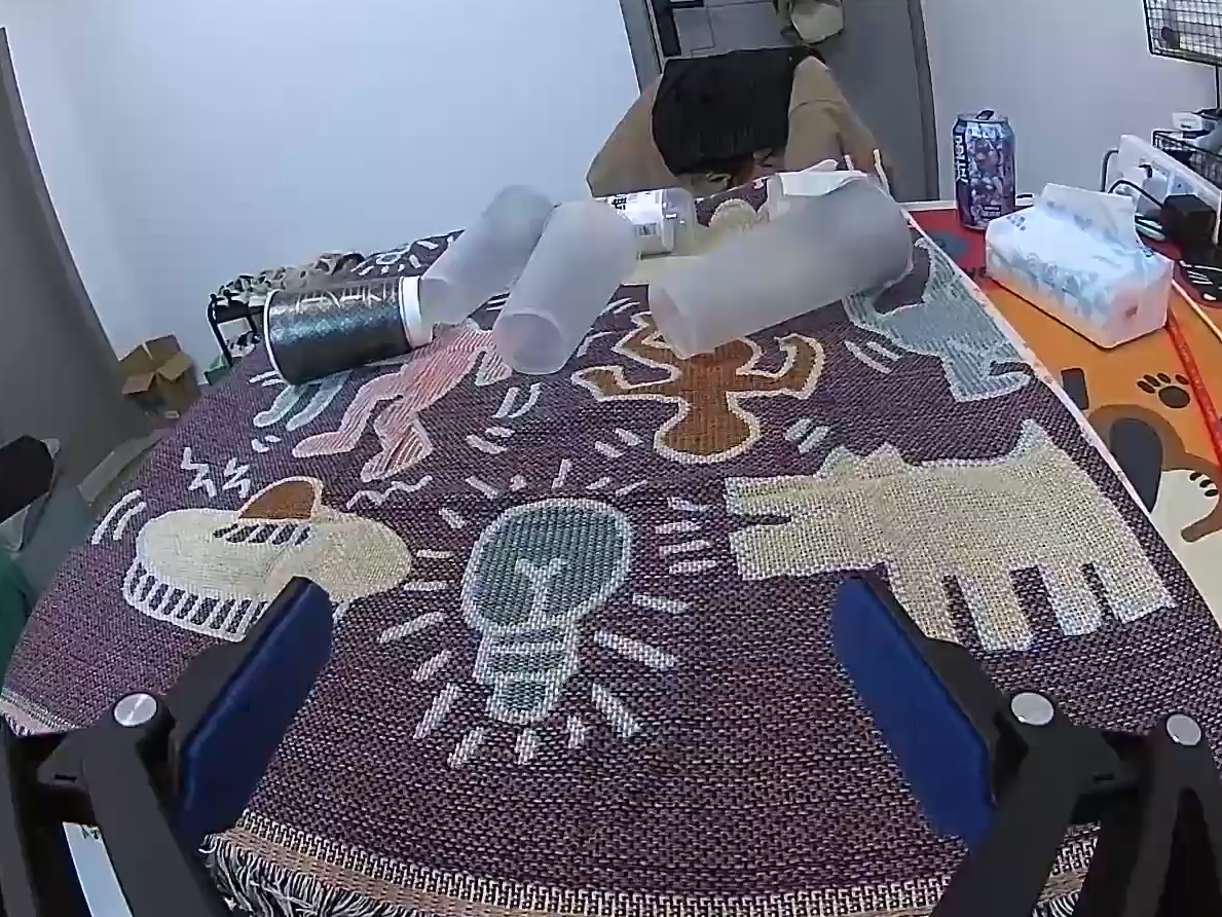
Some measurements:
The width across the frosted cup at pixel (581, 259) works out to 0.065 meters.
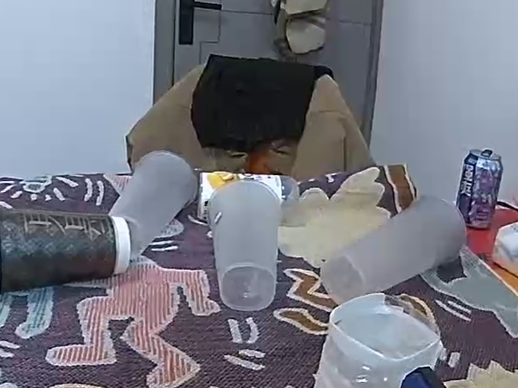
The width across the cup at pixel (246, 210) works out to 0.065 meters.
